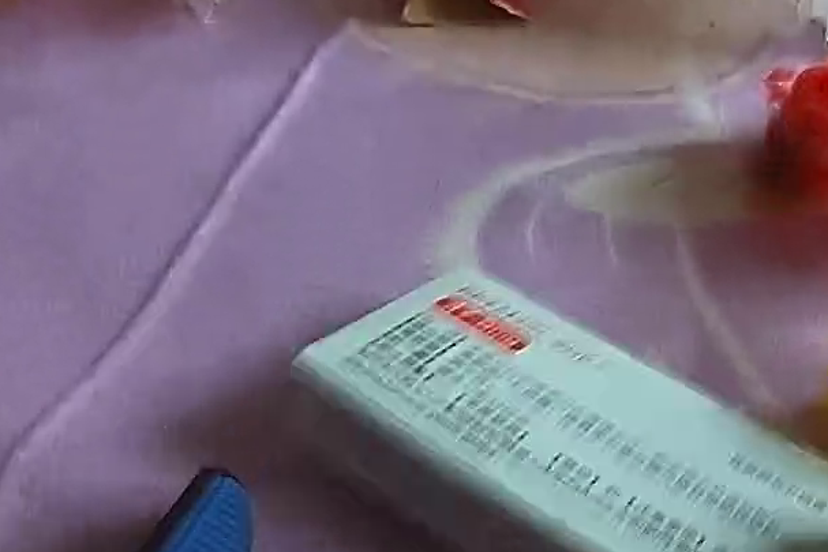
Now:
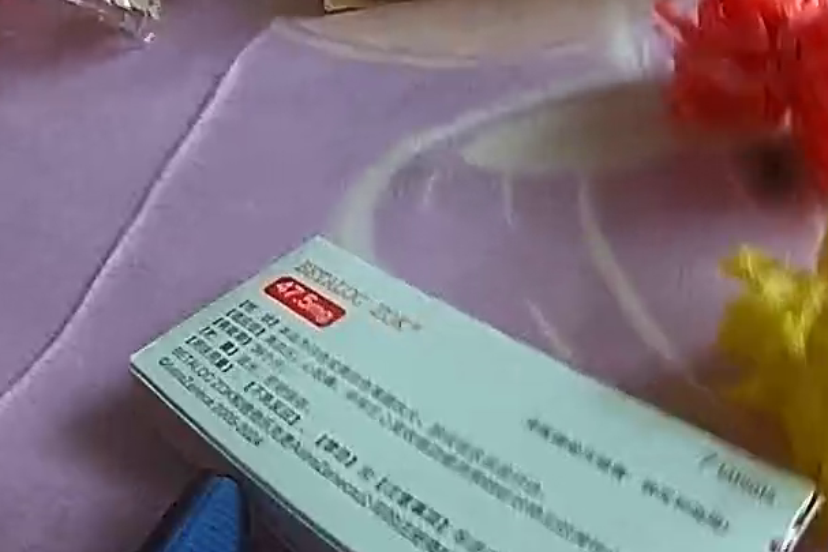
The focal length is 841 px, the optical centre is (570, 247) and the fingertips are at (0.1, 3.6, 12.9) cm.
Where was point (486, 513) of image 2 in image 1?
[721, 538]
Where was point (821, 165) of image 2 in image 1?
out of view
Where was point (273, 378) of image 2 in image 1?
[483, 392]
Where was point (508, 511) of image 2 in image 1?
[735, 538]
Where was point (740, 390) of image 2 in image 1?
out of view
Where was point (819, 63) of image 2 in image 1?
out of view
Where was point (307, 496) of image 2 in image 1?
[561, 509]
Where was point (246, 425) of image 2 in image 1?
[471, 435]
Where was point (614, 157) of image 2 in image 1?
[705, 212]
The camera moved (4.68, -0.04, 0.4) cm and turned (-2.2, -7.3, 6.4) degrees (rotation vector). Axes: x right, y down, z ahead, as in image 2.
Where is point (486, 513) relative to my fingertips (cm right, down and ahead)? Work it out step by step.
In image 1: (721, 538)
Lens distortion: significant, but it mostly cancels in the depth
With the camera's turn undone = (721, 538) rotated by (2.2, 7.3, -6.4) degrees = (863, 487)
Shift in x = 863 − 486 = 377 px
Pixels from centre = 863 − 570 = 293 px
Depth = (focal length × move right − pixels from centre × move ahead) / shift = (841 × 4.68 − 293 × 0.4) / 377 = (3935.88 − 117.2) / 377 = 3818.68 / 377 = 10.1 cm
Right of the camera = (x − centre x) × depth / focal length = (486 − 570) × 10.1 / 841 = -1.0 cm
Down from the camera = (y − centre y) × depth / focal length = (513 − 247) × 10.1 / 841 = 3.2 cm
Offset = (right, down, depth) − fingertips = (-1.0, 3.2, 10.1) − (0.1, 3.6, 12.9) = (-1.1, -0.4, -2.8) cm
If I closed now, would that point be between the fingertips? maybe
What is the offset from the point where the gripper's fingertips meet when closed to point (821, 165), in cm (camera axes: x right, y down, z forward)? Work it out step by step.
In image 1: out of view, so can't triangulate
Estimated depth ≈ 17.4 cm
Right of the camera ≈ 5.4 cm
Down from the camera ≈ -1.7 cm
Offset = (right, down, depth) − fingertips = (5.4, -1.7, 17.4) − (0.1, 3.6, 12.9) = (5.3, -5.3, 4.5) cm
If I closed now, would that point be between the fingertips? no
